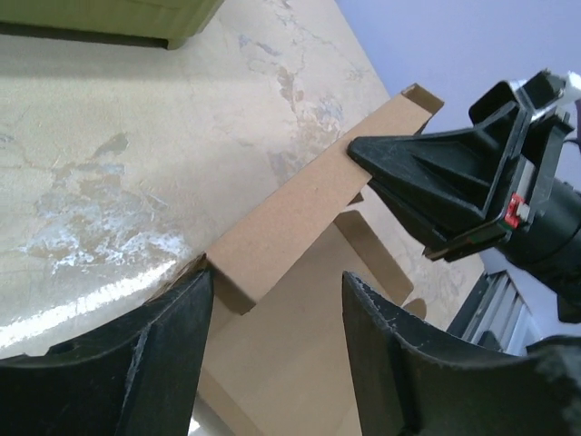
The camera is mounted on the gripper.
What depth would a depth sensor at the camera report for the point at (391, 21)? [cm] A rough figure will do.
The image puts the point at (391, 21) at a depth of 68 cm.

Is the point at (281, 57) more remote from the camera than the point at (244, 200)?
Yes

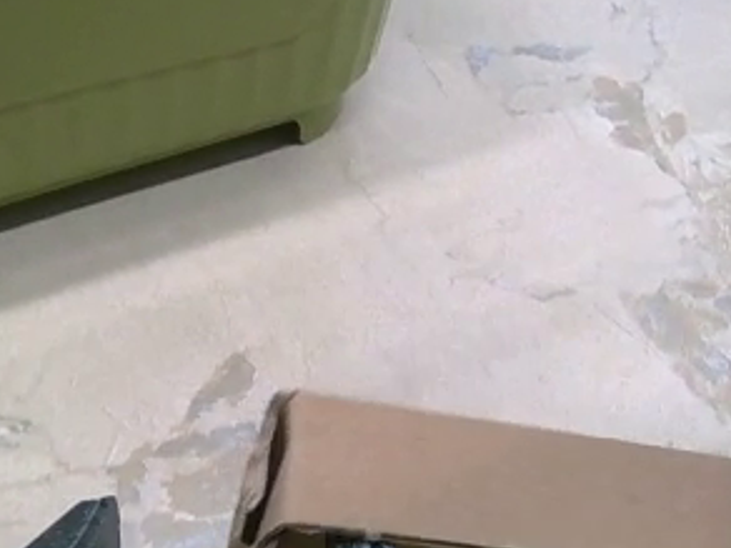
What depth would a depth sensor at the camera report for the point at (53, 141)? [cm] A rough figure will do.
The image puts the point at (53, 141) at a depth of 32 cm.

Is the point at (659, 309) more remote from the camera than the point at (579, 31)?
No

